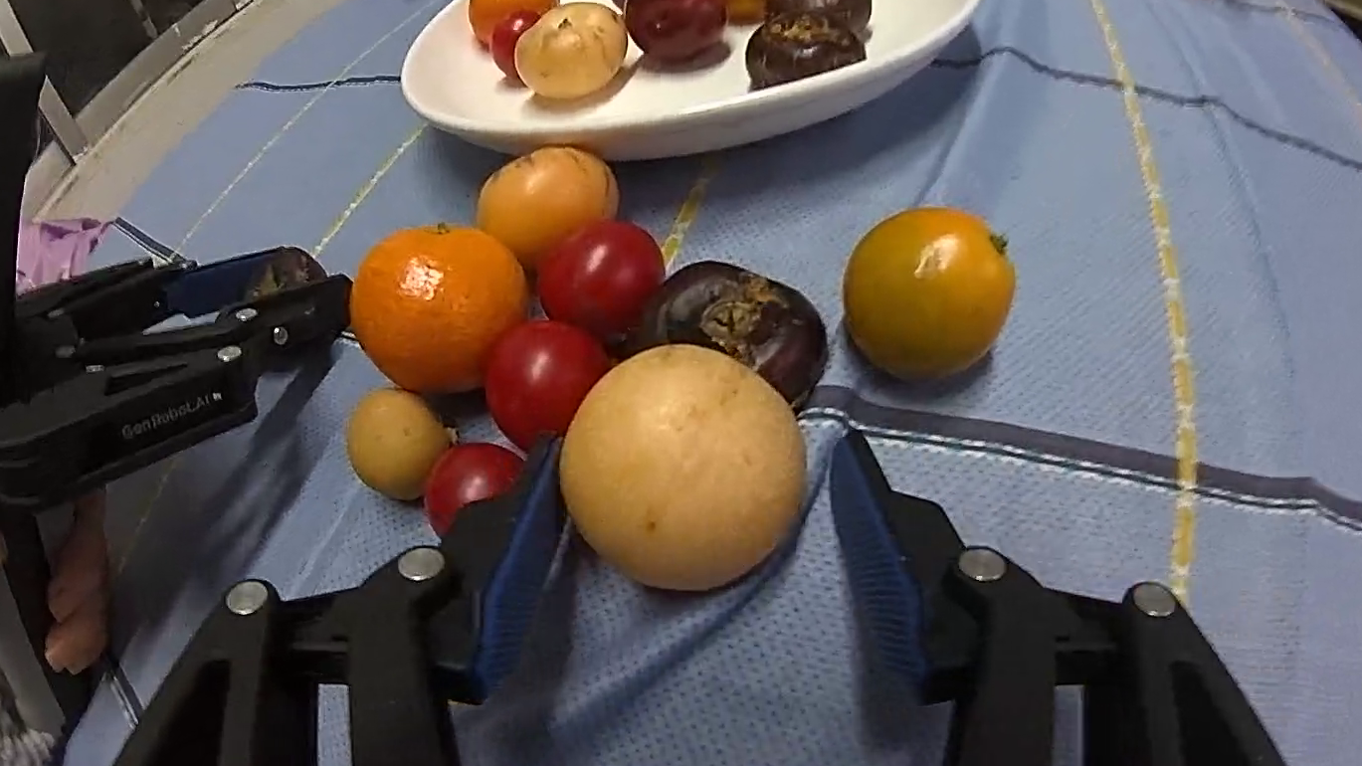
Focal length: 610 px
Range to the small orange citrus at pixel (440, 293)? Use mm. 132 millimetres.
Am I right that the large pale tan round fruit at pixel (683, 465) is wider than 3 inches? Nope.
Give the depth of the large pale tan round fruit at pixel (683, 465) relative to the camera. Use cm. 9.4 centimetres.
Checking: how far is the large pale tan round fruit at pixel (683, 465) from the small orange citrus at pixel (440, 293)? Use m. 0.074 metres.
